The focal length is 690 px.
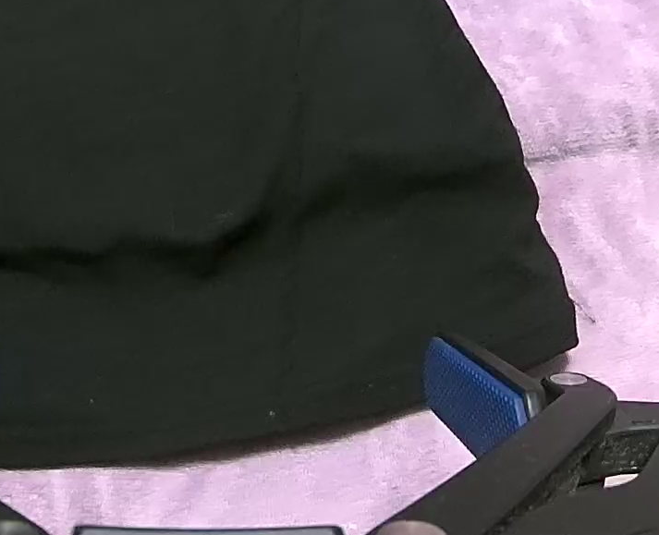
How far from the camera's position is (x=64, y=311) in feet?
0.755

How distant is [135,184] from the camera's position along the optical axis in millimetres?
241

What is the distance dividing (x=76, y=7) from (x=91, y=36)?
0.019 metres

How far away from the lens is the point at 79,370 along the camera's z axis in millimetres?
225

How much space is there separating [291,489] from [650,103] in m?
0.209

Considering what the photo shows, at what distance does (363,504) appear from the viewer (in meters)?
0.228

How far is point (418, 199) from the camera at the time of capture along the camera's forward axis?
0.249 meters

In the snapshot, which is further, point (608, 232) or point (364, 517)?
point (608, 232)

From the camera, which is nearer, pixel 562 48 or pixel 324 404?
pixel 324 404

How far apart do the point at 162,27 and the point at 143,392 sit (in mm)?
146

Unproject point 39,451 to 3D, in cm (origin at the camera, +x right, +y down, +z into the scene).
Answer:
(-9.7, 6.6, 21.8)

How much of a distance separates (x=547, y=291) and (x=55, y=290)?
177 millimetres

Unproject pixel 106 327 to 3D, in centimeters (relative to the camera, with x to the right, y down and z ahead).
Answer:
(-7.6, 2.2, 23.0)

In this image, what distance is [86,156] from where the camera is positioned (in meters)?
0.243

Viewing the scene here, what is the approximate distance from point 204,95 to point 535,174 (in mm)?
133

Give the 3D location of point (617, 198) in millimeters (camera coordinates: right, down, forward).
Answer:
(118, -24, 262)

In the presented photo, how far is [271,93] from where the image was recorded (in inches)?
9.98

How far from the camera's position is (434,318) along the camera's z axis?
0.790 feet

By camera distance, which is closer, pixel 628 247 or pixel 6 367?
pixel 6 367

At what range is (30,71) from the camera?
253mm
